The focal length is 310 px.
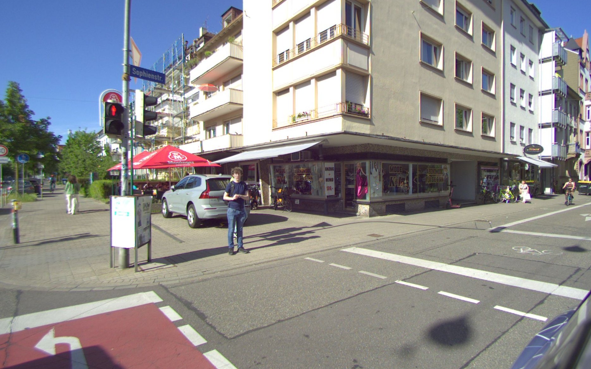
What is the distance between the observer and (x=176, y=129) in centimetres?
2855

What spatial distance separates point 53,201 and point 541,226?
2529 centimetres

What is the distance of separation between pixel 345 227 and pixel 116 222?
6.53m

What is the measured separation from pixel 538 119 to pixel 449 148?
17297 millimetres

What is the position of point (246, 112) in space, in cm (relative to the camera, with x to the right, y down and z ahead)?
(-266, -371, 1679)

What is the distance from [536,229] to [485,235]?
2141 millimetres

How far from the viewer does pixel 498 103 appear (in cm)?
2101

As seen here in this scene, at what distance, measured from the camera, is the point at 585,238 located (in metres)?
7.90

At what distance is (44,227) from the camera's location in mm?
9744

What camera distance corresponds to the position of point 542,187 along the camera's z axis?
25.9 meters

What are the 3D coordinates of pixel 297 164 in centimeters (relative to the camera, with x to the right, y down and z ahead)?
(7, -101, 1683)

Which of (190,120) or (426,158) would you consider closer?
(426,158)

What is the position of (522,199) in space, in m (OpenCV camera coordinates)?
(15.76, 1.00, 21.82)

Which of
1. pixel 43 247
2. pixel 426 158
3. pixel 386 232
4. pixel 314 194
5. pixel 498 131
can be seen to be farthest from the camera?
pixel 498 131

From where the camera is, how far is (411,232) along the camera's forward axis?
368 inches

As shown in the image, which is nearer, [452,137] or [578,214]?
[578,214]

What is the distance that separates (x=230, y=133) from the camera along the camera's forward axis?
19.4 meters

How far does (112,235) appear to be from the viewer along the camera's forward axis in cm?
563

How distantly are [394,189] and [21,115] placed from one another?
23.4 metres

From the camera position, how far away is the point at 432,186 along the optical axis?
1724 cm

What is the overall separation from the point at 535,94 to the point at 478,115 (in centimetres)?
1225

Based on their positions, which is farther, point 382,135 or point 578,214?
point 578,214

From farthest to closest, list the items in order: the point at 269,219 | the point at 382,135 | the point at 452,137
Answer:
the point at 452,137, the point at 269,219, the point at 382,135
